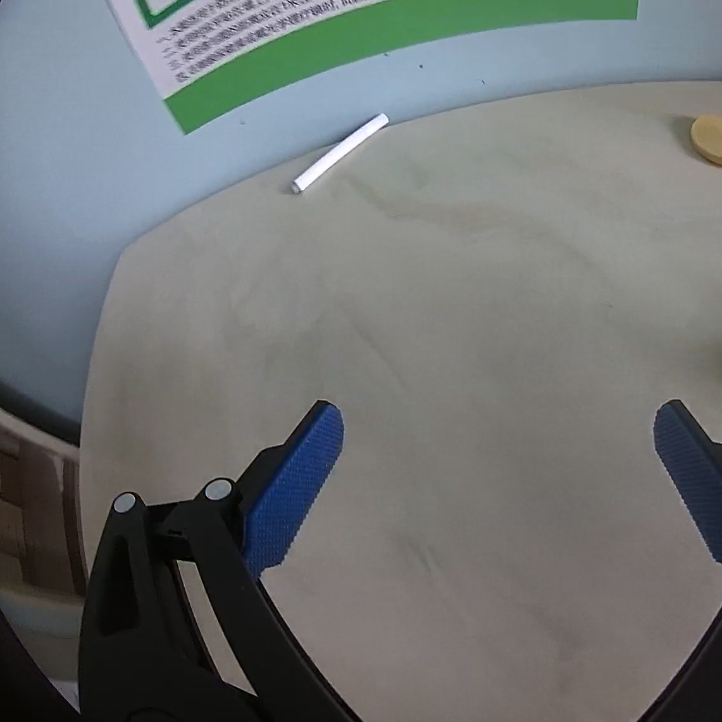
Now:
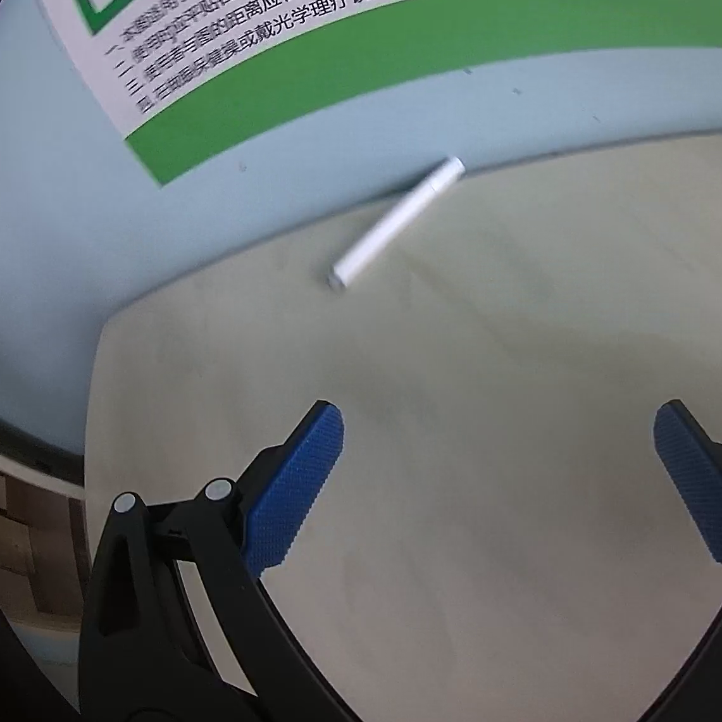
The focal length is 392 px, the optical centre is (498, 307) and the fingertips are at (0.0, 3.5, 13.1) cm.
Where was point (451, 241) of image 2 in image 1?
[378, 168]
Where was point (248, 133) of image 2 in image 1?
[247, 99]
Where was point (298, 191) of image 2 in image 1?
[277, 138]
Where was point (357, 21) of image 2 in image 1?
[315, 27]
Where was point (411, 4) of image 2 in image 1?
[347, 15]
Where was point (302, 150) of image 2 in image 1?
[280, 109]
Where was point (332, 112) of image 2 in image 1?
[300, 84]
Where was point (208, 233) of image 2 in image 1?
[213, 169]
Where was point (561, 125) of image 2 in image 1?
[457, 88]
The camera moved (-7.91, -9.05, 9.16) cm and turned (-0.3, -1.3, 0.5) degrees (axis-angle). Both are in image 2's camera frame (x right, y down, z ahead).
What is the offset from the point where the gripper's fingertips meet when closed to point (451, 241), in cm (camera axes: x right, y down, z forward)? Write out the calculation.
In image 1: (378, 168)
Lens distortion: too large to triangulate
Depth by eye ≈ 23.5 cm
Right of the camera = (x - centre x) · depth / focal length = (451 - 498) · 23.5 / 392 = -2.8 cm
Down from the camera = (y - centre y) · depth / focal length = (241 - 307) · 23.5 / 392 = -4.0 cm
Offset = (right, down, depth) - fingertips = (-2.8, -4.0, 23.5) - (0.0, 3.5, 13.1) = (-2.8, -7.5, 10.4) cm
Between the fingers? no
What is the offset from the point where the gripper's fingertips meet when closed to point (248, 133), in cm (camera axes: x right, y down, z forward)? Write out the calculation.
In image 1: (247, 99)
Lens distortion: too large to triangulate
Depth by eye ≈ 18.5 cm
Right of the camera ≈ -15.2 cm
Down from the camera ≈ -10.5 cm
Offset = (right, down, depth) - fingertips = (-15.2, -10.5, 18.5) - (0.0, 3.5, 13.1) = (-15.2, -14.0, 5.4) cm
Between the fingers? no
